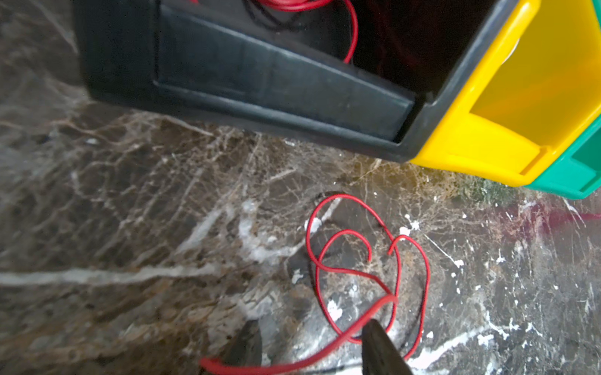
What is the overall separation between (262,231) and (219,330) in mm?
38

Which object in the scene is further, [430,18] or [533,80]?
[533,80]

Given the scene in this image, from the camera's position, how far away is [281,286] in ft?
0.35

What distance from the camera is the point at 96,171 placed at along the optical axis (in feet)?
0.28

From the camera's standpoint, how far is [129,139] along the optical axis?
92 millimetres

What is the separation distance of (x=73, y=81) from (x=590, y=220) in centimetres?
52.3

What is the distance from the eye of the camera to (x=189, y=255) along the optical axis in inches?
3.69

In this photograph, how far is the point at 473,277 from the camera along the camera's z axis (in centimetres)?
17.3

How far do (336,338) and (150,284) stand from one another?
3.18 inches

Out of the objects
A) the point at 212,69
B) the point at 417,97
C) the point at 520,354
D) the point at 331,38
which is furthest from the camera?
the point at 520,354

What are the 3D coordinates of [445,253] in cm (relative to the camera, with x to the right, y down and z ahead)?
(9.7, 4.1, 16.3)

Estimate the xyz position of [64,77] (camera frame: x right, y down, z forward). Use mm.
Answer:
(-77, -34, 86)

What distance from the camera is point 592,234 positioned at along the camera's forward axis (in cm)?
31.0

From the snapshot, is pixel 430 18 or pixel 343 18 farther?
pixel 343 18

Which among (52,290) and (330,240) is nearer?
(52,290)

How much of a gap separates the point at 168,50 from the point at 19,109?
2.16 inches

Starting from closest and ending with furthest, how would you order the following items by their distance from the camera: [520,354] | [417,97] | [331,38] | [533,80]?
[417,97] → [331,38] → [533,80] → [520,354]

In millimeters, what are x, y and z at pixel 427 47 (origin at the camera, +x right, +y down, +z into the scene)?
(53, -55, 103)

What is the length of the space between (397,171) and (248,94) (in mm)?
109

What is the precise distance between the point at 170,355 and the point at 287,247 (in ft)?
0.18

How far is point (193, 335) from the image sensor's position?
90mm

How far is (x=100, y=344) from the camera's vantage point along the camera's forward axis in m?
0.08

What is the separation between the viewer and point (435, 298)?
5.94 inches
